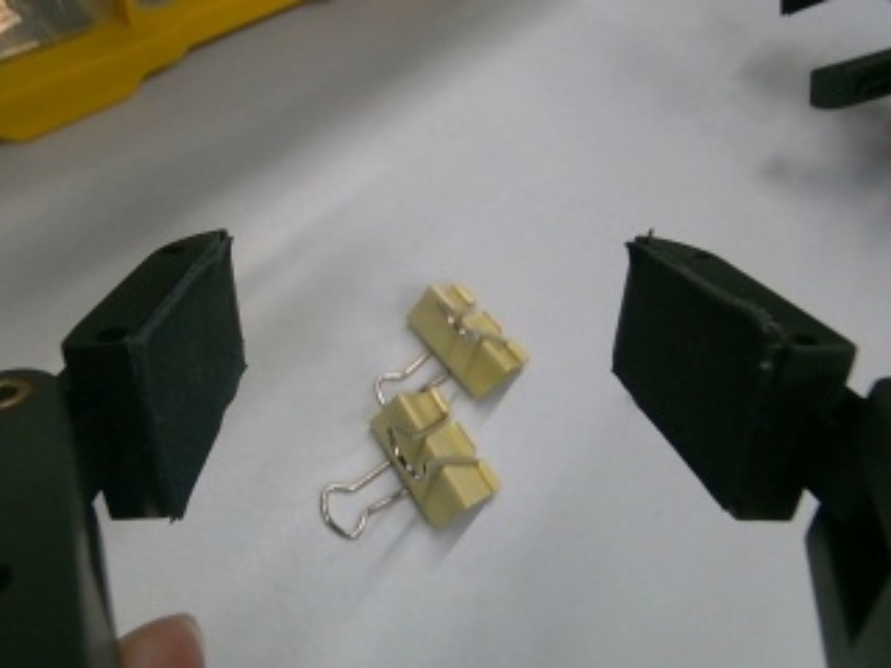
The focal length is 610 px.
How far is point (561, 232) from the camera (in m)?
0.273
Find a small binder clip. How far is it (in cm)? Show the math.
Position in the image: (460, 335)
Edges: (418, 302), (495, 386)
Size in the image = √((495 - 418)² + (386 - 302)²) = 114 px
Physical size ≈ 4.2 cm
Distance = focal length × physical size / size in the image = 610 × 4.2 / 114 = 22.5 cm
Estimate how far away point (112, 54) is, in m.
0.237
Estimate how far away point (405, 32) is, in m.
0.317
